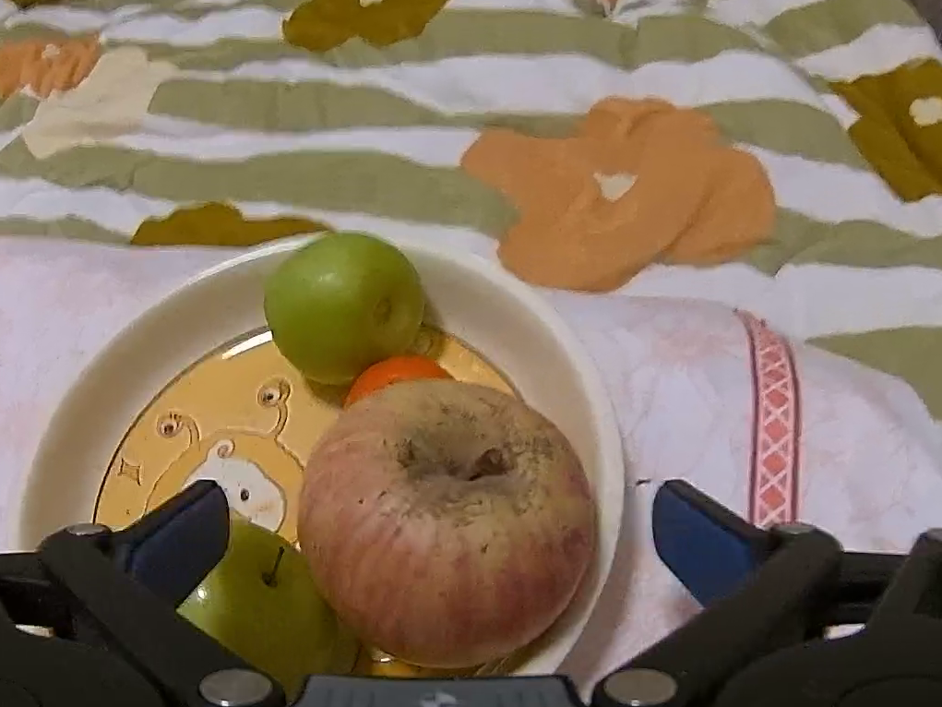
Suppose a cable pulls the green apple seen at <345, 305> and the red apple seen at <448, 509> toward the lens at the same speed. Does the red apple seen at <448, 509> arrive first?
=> Yes.
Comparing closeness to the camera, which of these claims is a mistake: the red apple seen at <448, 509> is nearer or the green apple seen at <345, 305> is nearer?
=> The green apple is nearer.
